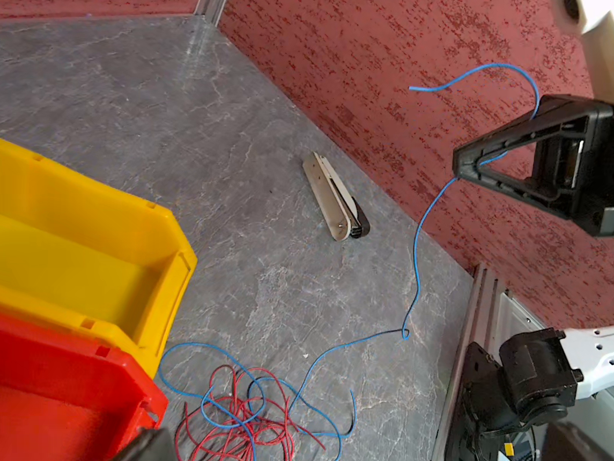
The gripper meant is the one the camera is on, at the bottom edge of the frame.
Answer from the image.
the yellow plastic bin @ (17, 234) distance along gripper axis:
24 cm
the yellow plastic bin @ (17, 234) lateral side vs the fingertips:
left
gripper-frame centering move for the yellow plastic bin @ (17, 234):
30 cm left, 8 cm down
